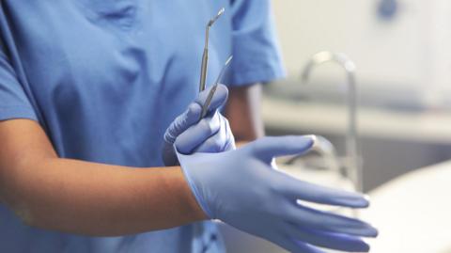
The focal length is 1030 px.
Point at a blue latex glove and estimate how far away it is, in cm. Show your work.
Position in the image: (198, 129)
Opposite edges: (163, 160), (227, 94)
Span in the image = √((227 − 163)² + (160 − 94)²) = 92 px
Physical span ≈ 8.5 cm
Distance from the camera = focal length × physical span ÷ span in the image = 1030 × 8.5 ÷ 92 = 95.2 cm
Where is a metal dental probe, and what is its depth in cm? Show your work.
Position in the image: (207, 51)
Opposite edges: (199, 91), (222, 7)
Span in the image = √((222 − 199)² + (91 − 7)²) = 87 px
Physical span ≈ 8.4 cm
Distance from the camera = focal length × physical span ÷ span in the image = 1030 × 8.4 ÷ 87 = 99.4 cm
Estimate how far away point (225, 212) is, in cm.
95.0
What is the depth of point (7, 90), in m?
0.984
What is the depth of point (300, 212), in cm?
92.3
